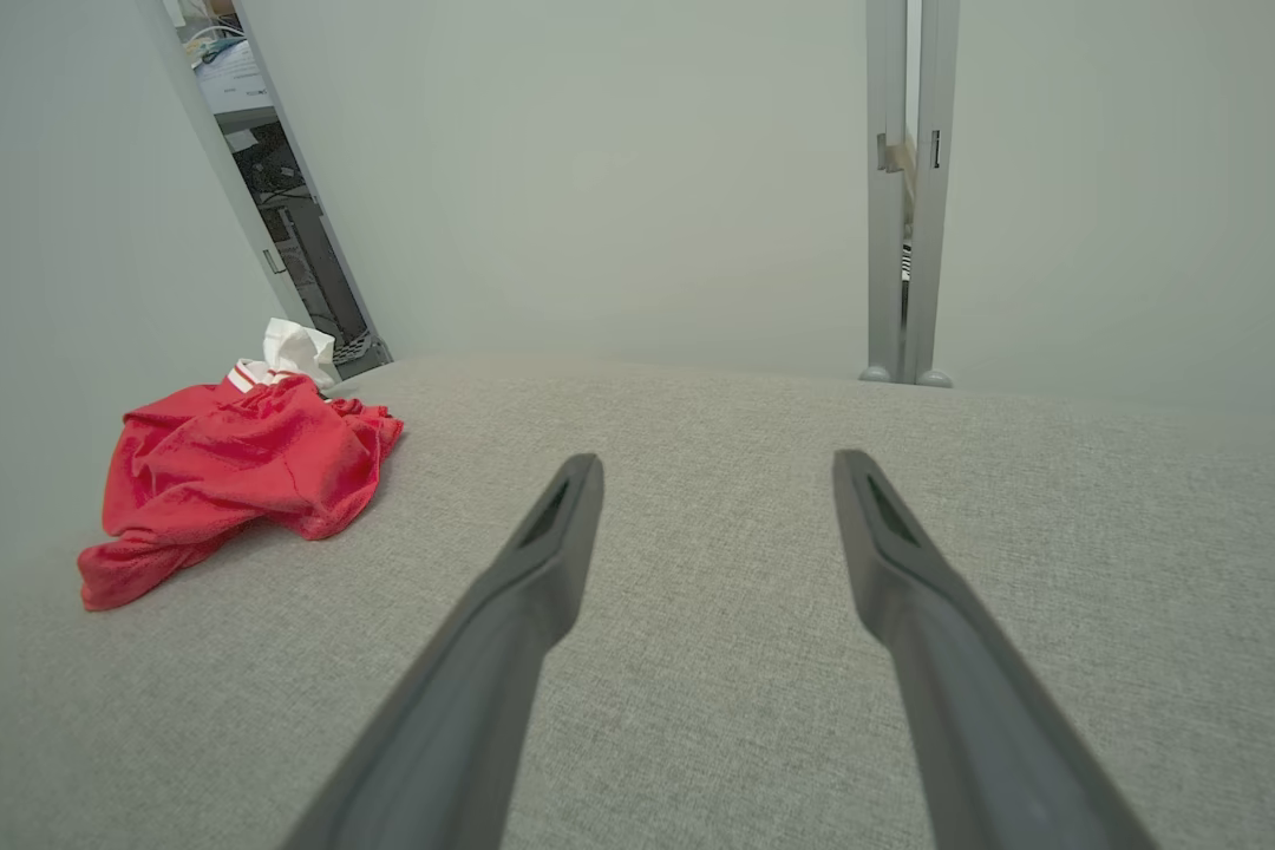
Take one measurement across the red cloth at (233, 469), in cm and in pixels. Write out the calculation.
Actual size ≈ 19.8 cm
Edges: (103, 513), (390, 418)
Size in the image = sqrt((390 - 103)^2 + (513 - 418)^2) = 302 px
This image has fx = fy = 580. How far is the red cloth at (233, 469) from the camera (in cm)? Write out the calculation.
Distance from the camera = focal length * actual size / size in the image = 580 * 19.8 / 302 = 38.0 cm
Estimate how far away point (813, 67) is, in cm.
58.5
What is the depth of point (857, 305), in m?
0.69
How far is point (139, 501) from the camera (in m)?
0.39
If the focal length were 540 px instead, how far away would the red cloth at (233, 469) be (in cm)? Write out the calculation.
Distance from the camera = focal length * actual size / size in the image = 540 * 19.8 / 302 = 35.4 cm
